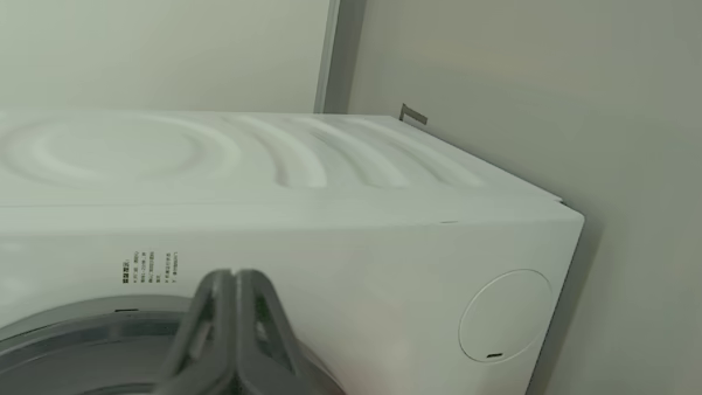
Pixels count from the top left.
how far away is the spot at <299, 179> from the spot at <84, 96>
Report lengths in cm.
55.6 cm.

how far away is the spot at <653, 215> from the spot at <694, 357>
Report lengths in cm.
11.2 cm.

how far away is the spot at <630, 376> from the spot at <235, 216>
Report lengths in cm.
37.0 cm.

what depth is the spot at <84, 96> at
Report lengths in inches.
34.1 in.

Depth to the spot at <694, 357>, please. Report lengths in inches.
19.5 in.

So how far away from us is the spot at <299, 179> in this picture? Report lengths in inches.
19.2 in.

